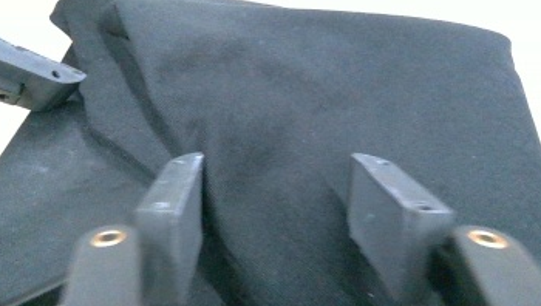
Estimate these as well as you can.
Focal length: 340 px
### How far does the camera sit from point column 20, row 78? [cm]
approximately 10.6 centimeters

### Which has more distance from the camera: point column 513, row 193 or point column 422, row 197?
point column 513, row 193

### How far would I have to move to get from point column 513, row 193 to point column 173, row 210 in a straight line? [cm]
approximately 10.4 centimeters

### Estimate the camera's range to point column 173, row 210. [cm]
approximately 6.3 centimeters

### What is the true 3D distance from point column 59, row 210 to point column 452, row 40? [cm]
approximately 15.4 centimeters

